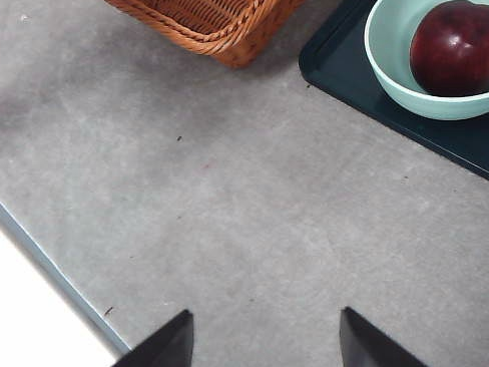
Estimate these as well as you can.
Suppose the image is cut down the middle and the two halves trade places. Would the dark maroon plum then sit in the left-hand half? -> Yes.
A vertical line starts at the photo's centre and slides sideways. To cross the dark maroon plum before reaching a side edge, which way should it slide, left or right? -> Right.
